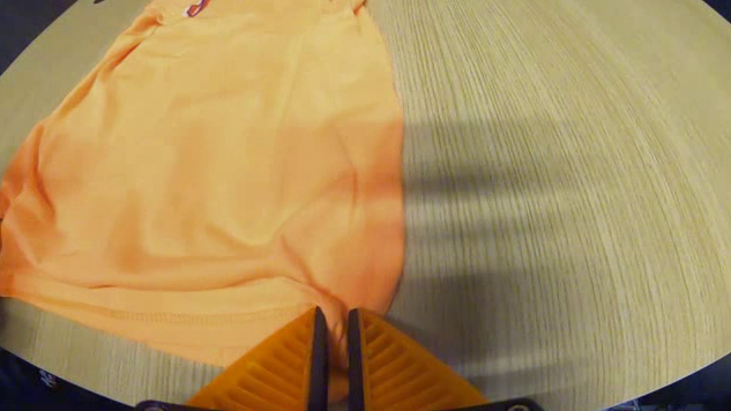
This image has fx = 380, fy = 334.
Which is at less depth: the spot at 316,248 or the spot at 203,185?
1) the spot at 203,185
2) the spot at 316,248
2
What is the true 3D distance from the spot at 286,104 to the spot at 199,69?
1) 13.9 centimetres
2) 9.6 centimetres
3) 20.1 centimetres
2
If you stretched a string from the spot at 316,248 straight to the spot at 569,27, how long would it be?
1) 28.0 centimetres
2) 19.0 centimetres
1
Figure out whether the spot at 629,102 or the spot at 569,27 is nearer the camera.
1) the spot at 629,102
2) the spot at 569,27
1
Could you work out the distance between the spot at 278,146 and the spot at 629,102?
1) 14.2 centimetres
2) 22.9 centimetres
3) 8.8 centimetres
2
Range to the spot at 278,146?
1) 7.6 centimetres
2) 19.5 centimetres
3) 12.2 centimetres
4) 31.3 centimetres
2
How far into the scene is the spot at 199,69, counting from the camera?
1) 24.3 centimetres
2) 11.2 centimetres
1
Checking: how far is the spot at 286,104 from my camera right now?
1) 11.0 centimetres
2) 40.7 centimetres
3) 21.2 centimetres
4) 5.7 centimetres
3
